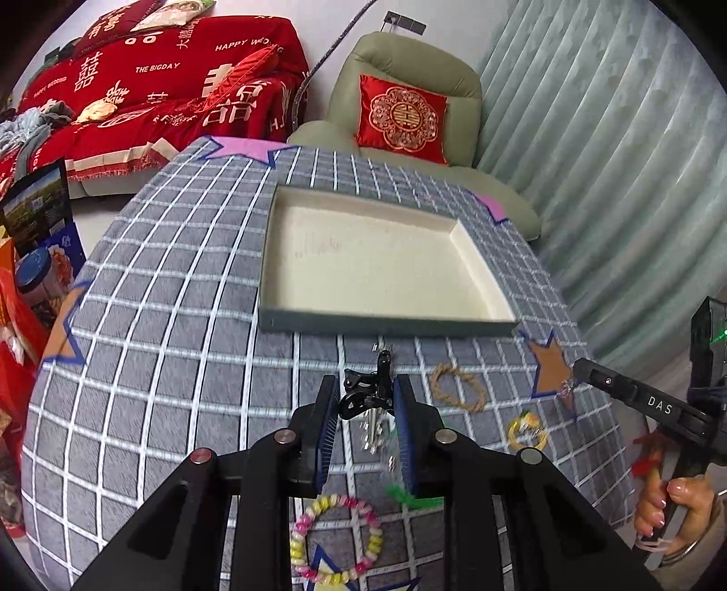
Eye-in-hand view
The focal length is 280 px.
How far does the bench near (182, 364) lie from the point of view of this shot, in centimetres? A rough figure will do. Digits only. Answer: 19
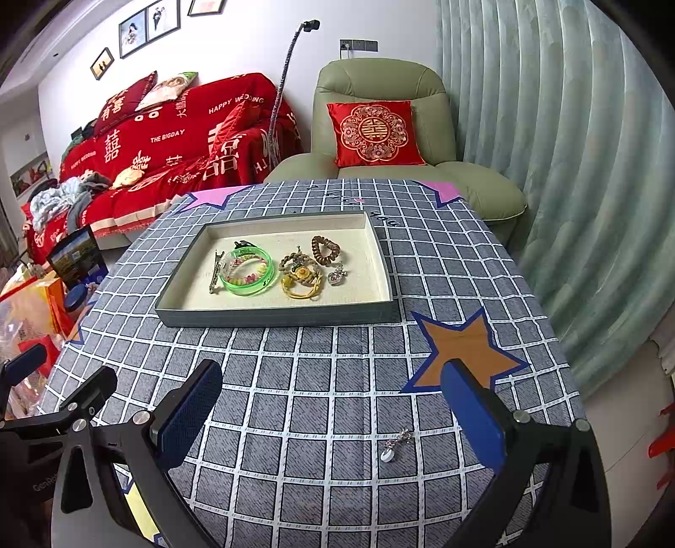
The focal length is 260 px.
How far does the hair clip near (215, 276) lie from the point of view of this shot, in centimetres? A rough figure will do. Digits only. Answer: 33
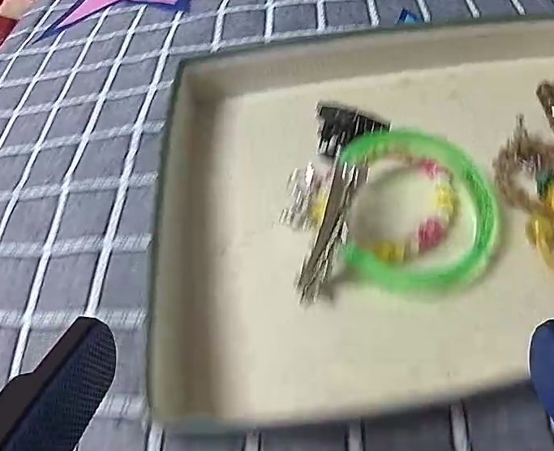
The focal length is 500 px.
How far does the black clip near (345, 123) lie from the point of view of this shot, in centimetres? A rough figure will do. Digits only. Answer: 25
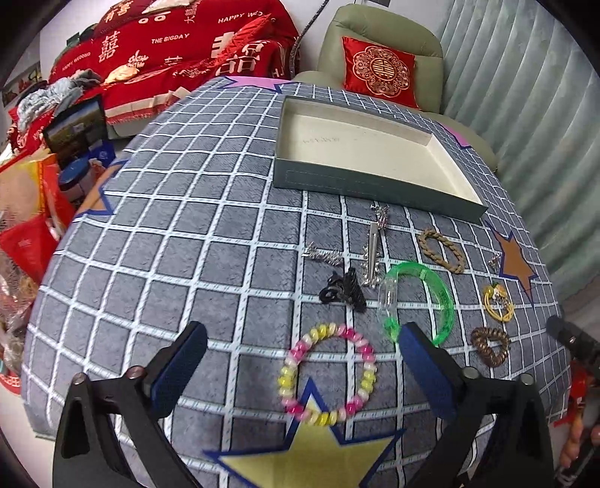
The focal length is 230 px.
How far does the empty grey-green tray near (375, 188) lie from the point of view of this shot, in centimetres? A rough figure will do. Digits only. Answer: 23
